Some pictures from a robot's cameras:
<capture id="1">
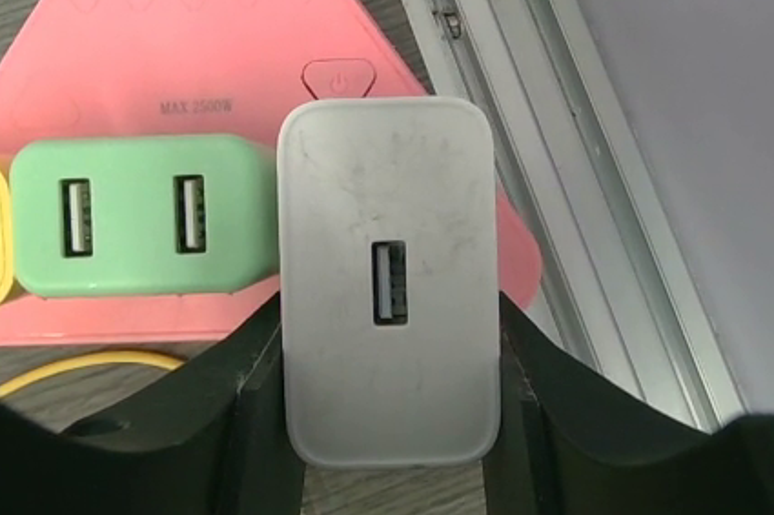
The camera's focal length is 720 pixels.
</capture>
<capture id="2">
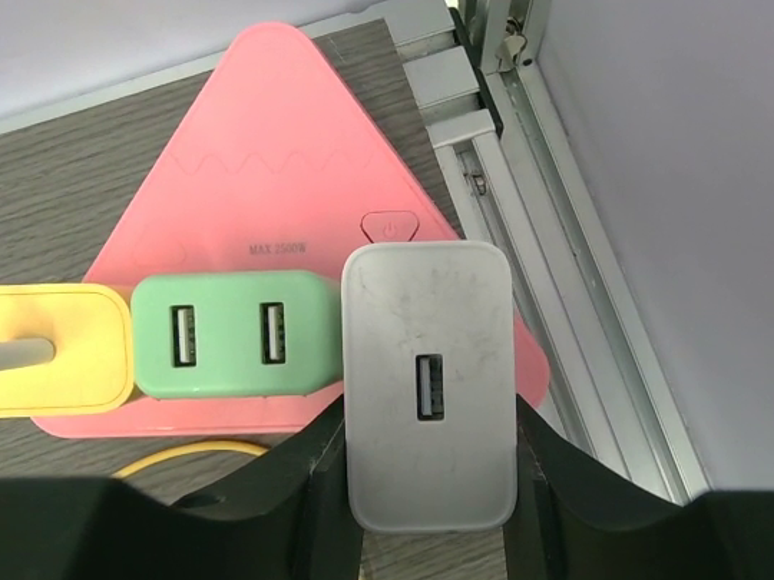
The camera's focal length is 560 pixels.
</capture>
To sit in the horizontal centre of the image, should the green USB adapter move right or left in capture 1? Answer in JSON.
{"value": "right"}
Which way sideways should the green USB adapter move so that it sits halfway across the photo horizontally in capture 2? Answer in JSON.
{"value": "right"}
